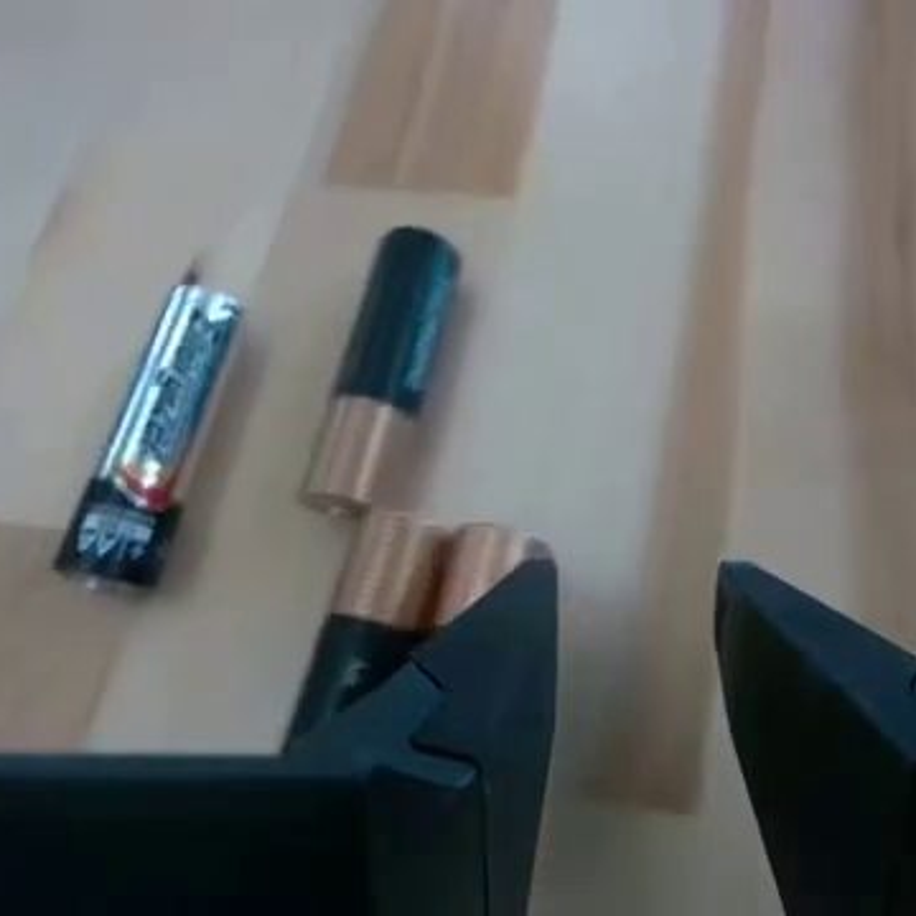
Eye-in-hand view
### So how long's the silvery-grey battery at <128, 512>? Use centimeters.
4.9 cm

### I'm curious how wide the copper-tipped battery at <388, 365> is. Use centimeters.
1.4 cm

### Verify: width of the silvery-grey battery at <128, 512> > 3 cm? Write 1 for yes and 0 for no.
0

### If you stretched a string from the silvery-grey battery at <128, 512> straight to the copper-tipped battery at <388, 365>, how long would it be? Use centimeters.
4.4 cm

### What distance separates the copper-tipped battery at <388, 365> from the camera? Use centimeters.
12.5 cm

